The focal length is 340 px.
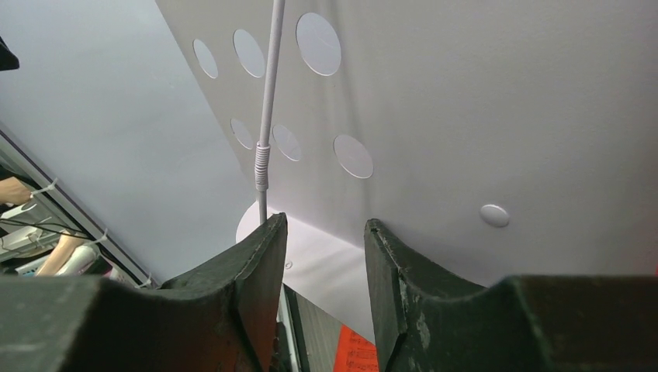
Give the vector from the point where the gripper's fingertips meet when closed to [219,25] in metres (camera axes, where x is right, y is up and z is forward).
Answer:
(-0.048, 0.092, 0.005)

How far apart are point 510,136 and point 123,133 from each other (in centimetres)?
63.4

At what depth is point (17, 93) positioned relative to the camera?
1.650ft

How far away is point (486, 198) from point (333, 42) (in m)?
0.07

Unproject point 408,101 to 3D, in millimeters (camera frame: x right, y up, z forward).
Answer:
(23, 26, 101)

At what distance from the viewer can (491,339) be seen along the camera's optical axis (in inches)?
1.58

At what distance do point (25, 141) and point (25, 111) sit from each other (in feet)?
0.19

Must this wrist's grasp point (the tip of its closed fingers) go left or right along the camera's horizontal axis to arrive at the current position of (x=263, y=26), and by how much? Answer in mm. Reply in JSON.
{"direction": "left", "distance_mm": 24}

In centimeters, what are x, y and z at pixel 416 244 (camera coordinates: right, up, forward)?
(3.5, -2.3, 13.7)

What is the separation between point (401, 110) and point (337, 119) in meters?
0.03

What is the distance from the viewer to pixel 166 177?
0.64 metres

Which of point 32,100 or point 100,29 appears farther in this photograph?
point 32,100

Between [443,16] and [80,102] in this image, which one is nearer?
[443,16]

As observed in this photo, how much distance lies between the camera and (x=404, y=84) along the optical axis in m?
0.10

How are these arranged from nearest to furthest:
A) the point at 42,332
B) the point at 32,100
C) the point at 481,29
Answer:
the point at 42,332 → the point at 481,29 → the point at 32,100

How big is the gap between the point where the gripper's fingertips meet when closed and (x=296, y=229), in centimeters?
6.0

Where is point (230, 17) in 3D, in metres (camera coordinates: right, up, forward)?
(-0.044, 0.074, 0.146)

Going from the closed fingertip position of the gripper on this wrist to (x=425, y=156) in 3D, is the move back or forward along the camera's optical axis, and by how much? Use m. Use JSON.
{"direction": "back", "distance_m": 0.042}

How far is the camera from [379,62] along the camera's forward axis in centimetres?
10.0

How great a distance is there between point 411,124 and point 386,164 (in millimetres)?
23

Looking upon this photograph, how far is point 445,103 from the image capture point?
92 millimetres

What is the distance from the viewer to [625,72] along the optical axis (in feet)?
0.20

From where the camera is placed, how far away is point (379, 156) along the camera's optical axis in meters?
0.12

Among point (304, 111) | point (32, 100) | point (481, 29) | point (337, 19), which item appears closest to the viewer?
point (481, 29)

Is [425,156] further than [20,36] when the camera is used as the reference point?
No

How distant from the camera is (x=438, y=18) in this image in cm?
8.0

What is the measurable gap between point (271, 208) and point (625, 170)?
0.20 metres
